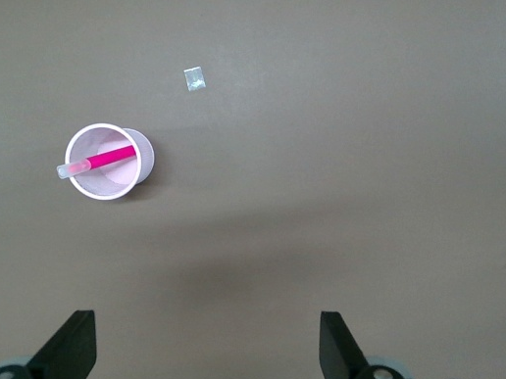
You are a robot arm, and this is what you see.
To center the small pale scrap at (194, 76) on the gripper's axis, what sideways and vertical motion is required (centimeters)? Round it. 4 cm left; 17 cm up.
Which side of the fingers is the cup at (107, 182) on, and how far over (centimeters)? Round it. 16 cm left.
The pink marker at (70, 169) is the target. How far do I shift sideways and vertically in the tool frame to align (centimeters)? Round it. 18 cm left; 5 cm up.
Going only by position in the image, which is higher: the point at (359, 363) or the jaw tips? The jaw tips.
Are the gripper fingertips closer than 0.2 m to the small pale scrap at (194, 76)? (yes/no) No.
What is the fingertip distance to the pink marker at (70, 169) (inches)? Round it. 13 in.
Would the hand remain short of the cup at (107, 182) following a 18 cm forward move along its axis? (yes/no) Yes.
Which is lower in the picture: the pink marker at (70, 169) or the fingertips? The fingertips.
